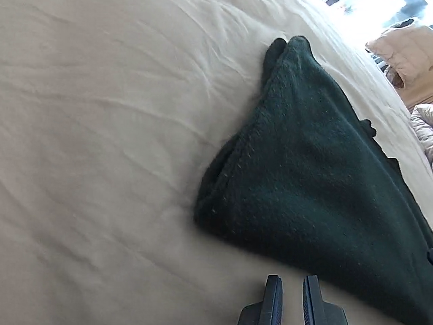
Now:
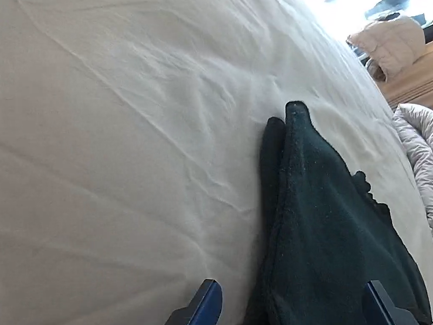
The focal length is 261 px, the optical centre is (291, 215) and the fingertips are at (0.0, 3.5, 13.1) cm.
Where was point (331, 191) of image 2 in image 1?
[329, 102]
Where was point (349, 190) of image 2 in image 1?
[350, 115]
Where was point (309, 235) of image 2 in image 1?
[303, 111]
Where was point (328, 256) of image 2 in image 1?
[325, 137]
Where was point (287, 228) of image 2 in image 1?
[278, 93]
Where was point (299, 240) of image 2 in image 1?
[291, 108]
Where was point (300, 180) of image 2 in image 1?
[297, 76]
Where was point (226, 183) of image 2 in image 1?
[235, 61]
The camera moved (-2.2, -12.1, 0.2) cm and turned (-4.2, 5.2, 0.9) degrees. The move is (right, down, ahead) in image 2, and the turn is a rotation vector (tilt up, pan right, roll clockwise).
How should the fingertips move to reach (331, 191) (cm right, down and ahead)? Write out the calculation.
Match in image 1: (329, 102)
Lens distortion: too large to triangulate
Estimated depth ≈ 27.1 cm
Right of the camera = (x - centre x) · depth / focal length = (331 - 291) · 27.1 / 261 = 4.2 cm
Down from the camera = (y - centre y) · depth / focal length = (191 - 215) · 27.1 / 261 = -2.5 cm
Offset = (right, down, depth) - fingertips = (4.2, -2.5, 27.1) - (0.0, 3.5, 13.1) = (4.2, -6.0, 14.0) cm
Is that point where the fingertips would close? no
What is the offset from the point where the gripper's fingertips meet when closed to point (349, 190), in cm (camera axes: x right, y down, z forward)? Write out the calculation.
Match in image 1: (350, 115)
Lens distortion: too large to triangulate
Estimated depth ≈ 31.8 cm
Right of the camera = (x - centre x) · depth / focal length = (349 - 291) · 31.8 / 261 = 7.1 cm
Down from the camera = (y - centre y) · depth / focal length = (190 - 215) · 31.8 / 261 = -3.0 cm
Offset = (right, down, depth) - fingertips = (7.1, -3.0, 31.8) - (0.0, 3.5, 13.1) = (7.1, -6.5, 18.7) cm
Is that point where the fingertips would close? no
